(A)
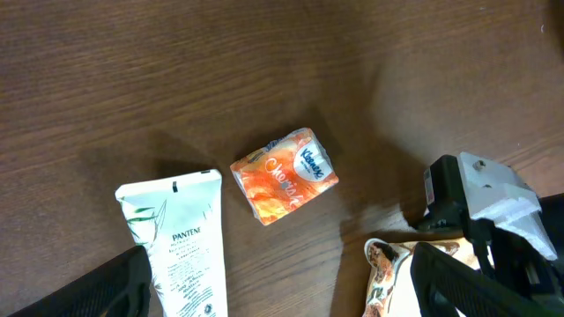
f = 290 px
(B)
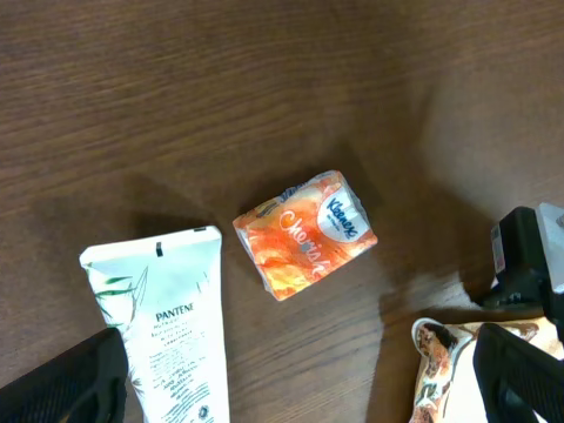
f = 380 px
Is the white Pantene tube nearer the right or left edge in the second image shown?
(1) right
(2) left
(2)
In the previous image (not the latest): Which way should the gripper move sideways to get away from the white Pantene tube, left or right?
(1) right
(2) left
(1)
